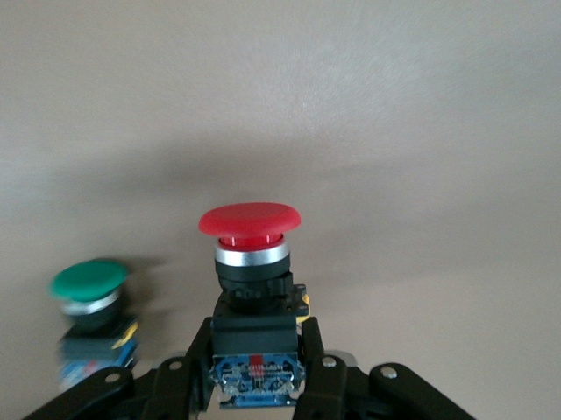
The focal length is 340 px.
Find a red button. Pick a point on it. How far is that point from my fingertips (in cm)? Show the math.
Where the fingertips would meet: at (260, 334), depth ≈ 16.4 cm
Red button: at (248, 227), depth ≈ 13.0 cm
Ahead = object depth - fingertip depth = 13.0 - 16.4 = -3.4 cm
Right of the fingertips ≈ -0.2 cm
Down from the fingertips ≈ -5.4 cm
Distance = sqrt(ahead^2 + right^2 + down^2) = sqrt((-3.4)^2 + (-0.2)^2 + (-5.4)^2) = 6.4 cm
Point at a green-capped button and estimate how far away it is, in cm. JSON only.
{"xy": [90, 280], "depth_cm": 20.1}
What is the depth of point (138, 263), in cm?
21.9
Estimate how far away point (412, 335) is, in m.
0.234
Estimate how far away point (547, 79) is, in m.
0.192
